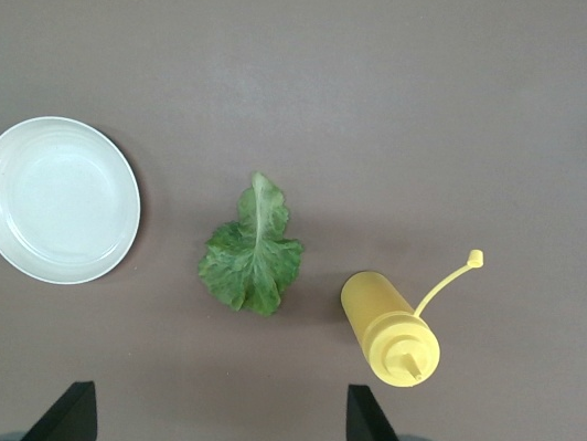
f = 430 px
<question>If a tool must reach the leaf located at x=247, y=268 from the side facing the yellow squeeze bottle located at x=399, y=345, is that right or left, from the camera's view?</question>
<answer>right</answer>
<question>Which is nearer the left edge of the frame, the leaf located at x=247, y=268 or the yellow squeeze bottle located at x=399, y=345?</question>
<answer>the leaf</answer>
<question>Which of the leaf located at x=247, y=268 or the yellow squeeze bottle located at x=399, y=345 leaves more empty space between itself and the bottom of the image?</question>
<answer>the leaf</answer>
